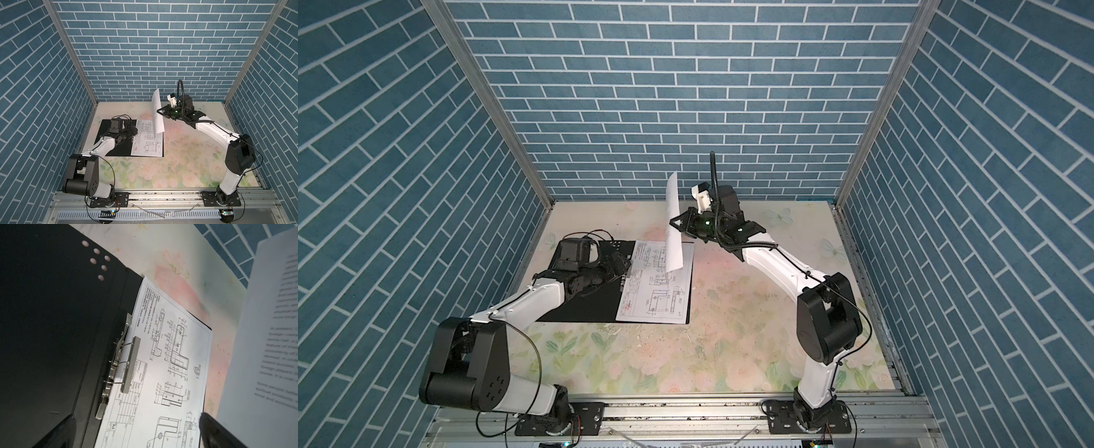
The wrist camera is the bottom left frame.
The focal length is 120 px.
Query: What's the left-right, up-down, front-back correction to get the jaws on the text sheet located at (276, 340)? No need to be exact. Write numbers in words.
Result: eighteen centimetres right / two centimetres up / eight centimetres forward
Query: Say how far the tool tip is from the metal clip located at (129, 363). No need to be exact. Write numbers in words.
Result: seven centimetres
